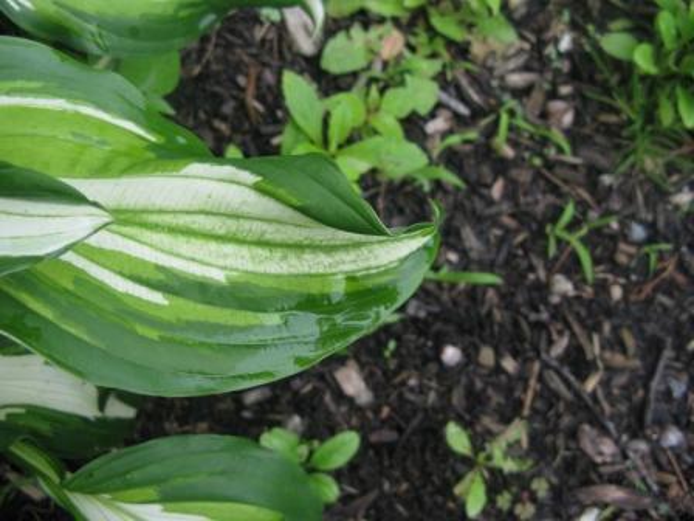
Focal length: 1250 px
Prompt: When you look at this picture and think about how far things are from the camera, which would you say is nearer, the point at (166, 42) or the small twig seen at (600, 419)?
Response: The point at (166, 42)

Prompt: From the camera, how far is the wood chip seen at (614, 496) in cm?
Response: ~50.2 cm

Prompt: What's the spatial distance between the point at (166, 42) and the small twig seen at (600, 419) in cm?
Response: ~23.6 cm

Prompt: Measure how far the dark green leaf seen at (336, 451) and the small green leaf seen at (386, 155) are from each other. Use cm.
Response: ~11.7 cm

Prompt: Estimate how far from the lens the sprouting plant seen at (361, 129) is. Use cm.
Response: ~51.0 cm

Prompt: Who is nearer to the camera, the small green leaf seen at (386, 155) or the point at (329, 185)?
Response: The point at (329, 185)

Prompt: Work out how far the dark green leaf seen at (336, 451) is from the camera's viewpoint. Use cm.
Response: ~47.2 cm

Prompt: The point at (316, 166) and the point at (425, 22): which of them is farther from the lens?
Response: The point at (425, 22)

